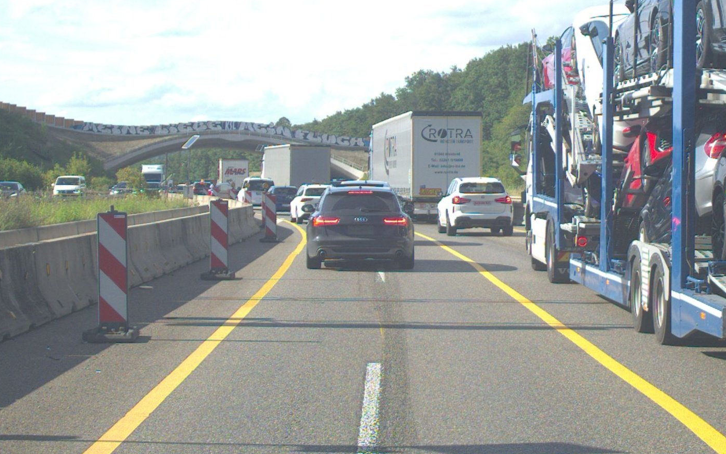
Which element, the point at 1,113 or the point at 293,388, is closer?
the point at 293,388

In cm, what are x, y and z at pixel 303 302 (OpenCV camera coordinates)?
(-74, 93, 2194)

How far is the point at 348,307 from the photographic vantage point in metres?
21.0

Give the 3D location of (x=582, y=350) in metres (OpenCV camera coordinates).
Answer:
(1.98, 1.11, 15.93)

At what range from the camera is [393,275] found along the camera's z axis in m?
28.3

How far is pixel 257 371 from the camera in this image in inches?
557

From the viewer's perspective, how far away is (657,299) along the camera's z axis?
17581 millimetres

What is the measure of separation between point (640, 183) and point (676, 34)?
3967 millimetres

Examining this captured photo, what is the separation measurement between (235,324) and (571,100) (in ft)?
27.3

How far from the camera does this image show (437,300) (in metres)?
22.4

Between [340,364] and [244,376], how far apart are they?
121cm

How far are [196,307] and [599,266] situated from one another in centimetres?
518

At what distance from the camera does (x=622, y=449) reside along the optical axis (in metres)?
10.1

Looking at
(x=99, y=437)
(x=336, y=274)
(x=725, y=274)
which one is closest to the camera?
(x=99, y=437)

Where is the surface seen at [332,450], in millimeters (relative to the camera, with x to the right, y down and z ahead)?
(-169, 1248, 9982)

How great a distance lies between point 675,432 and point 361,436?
1903mm

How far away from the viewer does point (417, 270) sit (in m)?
29.8

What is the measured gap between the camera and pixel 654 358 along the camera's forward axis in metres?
15.3

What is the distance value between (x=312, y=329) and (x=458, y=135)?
45.3m

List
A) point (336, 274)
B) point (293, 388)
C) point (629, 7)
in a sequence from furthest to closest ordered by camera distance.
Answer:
1. point (336, 274)
2. point (629, 7)
3. point (293, 388)

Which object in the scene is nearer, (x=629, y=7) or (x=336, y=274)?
(x=629, y=7)

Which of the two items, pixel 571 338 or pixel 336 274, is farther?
pixel 336 274

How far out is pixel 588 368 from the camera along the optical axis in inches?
563
